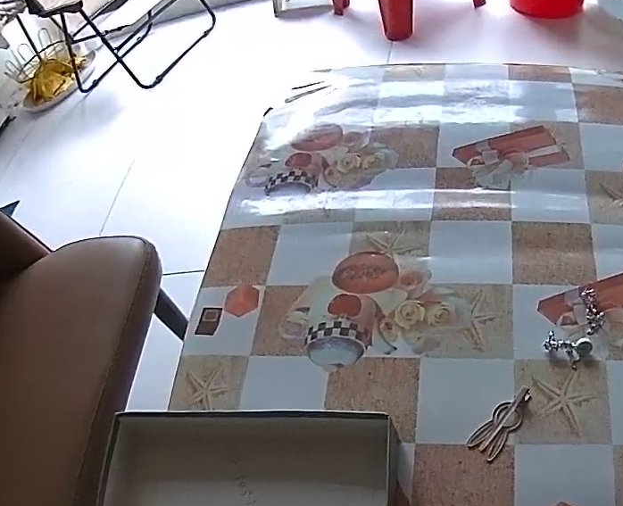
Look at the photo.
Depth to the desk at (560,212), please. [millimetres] It's 429 millimetres away.
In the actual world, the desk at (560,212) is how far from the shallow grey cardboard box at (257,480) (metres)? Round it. Roughly 0.32 metres in a straight line.
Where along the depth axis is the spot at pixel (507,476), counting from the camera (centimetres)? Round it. Its depth is about 31 centimetres.
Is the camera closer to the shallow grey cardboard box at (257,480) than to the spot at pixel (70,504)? yes
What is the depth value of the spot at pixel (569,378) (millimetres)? Maybe 340 millimetres.
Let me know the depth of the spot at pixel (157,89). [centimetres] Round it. Around 189 centimetres.
